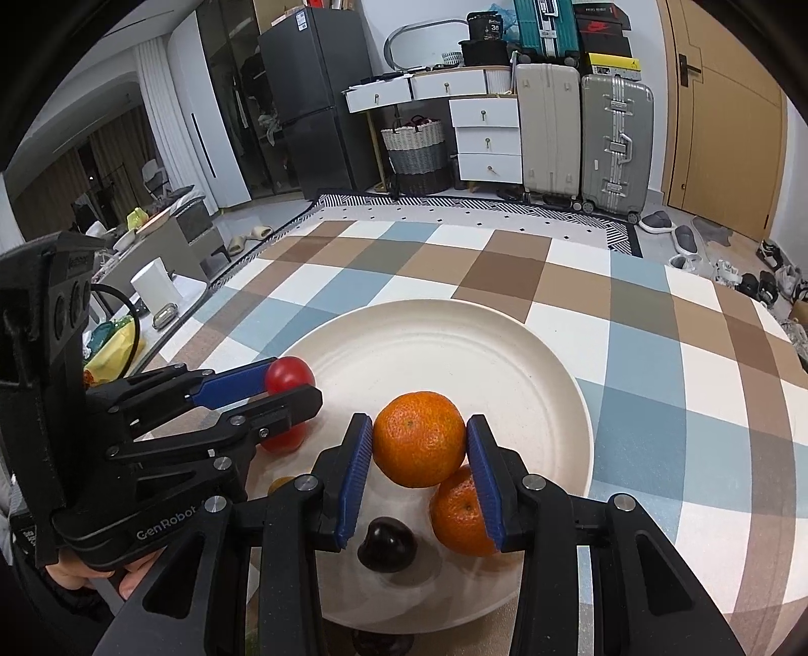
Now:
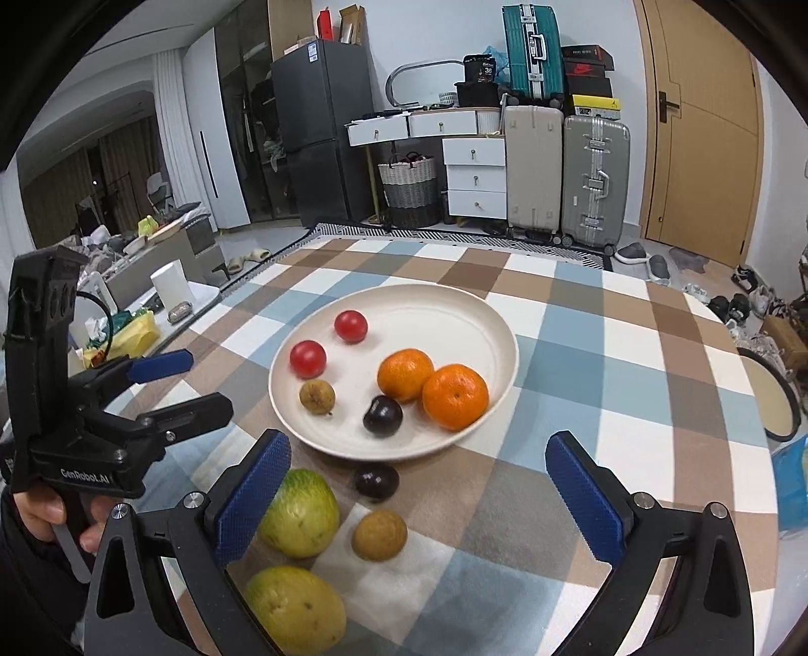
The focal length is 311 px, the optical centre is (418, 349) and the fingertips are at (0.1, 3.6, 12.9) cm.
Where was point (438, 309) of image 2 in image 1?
[461, 336]
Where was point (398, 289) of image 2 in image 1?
[405, 308]
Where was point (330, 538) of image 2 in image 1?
out of view
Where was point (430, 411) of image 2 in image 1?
[455, 540]
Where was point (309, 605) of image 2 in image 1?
out of view
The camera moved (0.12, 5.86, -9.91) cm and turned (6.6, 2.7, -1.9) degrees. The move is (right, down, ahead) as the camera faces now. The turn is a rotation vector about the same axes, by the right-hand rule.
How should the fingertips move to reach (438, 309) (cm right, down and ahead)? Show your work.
In image 1: (461, 336)
Lens distortion: small
Corrected for the turn = (461, 336) rotated by (-6.6, -2.7, 1.9) degrees = (446, 373)
Disparity in y = 373 - 309 = 64 px
Pixels from centre = 373 - 349 = 24 px
Depth = (focal length · move down - pixels from centre · move ahead) / disparity = (311 · 5.86 - 24 · (-9.91)) / 64 = (1822.46 - (-237.84)) / 64 = 2060.3 / 64 = 32.2 cm
Right of the camera = (x - centre x) · depth / focal length = (438 - 418) · 32.2 / 311 = 2.1 cm
Down from the camera = (y - centre y) · depth / focal length = (309 - 349) · 32.2 / 311 = -4.1 cm
From the fingertips = (right, down, depth) - fingertips = (2.1, -4.1, 32.2) - (0.1, 3.6, 12.9) = (2.0, -7.7, 19.3) cm
Is that point where the fingertips would close? no
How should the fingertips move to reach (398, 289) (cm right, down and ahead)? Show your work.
In image 1: (405, 308)
Lens distortion: small
Corrected for the turn = (405, 308) rotated by (-6.6, -2.7, 1.9) degrees = (391, 343)
Disparity in y = 343 - 289 = 54 px
Pixels from centre = 343 - 349 = -6 px
Depth = (focal length · move down - pixels from centre · move ahead) / disparity = (311 · 5.86 - (-6) · (-9.91)) / 54 = (1822.46 - 59.46) / 54 = 1763 / 54 = 32.6 cm
Right of the camera = (x - centre x) · depth / focal length = (398 - 418) · 32.6 / 311 = -2.1 cm
Down from the camera = (y - centre y) · depth / focal length = (289 - 349) · 32.6 / 311 = -6.3 cm
From the fingertips = (right, down, depth) - fingertips = (-2.1, -6.3, 32.6) - (0.1, 3.6, 12.9) = (-2.2, -9.9, 19.7) cm
Is that point where the fingertips would close? no
